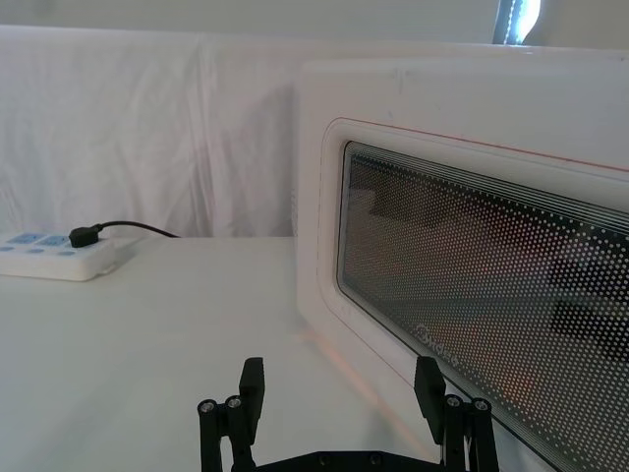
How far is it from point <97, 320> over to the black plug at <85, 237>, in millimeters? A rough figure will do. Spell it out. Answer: One hundred forty-six millimetres
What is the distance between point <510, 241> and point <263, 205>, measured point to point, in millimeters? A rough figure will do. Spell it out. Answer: Five hundred twenty-seven millimetres
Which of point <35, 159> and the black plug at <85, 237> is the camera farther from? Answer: Point <35, 159>
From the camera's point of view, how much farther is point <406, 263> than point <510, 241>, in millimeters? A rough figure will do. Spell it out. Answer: Sixty-eight millimetres
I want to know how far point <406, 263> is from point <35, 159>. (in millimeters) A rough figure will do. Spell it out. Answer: Six hundred twenty-five millimetres
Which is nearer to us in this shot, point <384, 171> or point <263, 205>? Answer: Point <384, 171>
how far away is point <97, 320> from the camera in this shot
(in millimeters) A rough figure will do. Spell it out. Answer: Three hundred ninety-seven millimetres
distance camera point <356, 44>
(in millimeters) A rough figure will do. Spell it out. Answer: Six hundred twelve millimetres
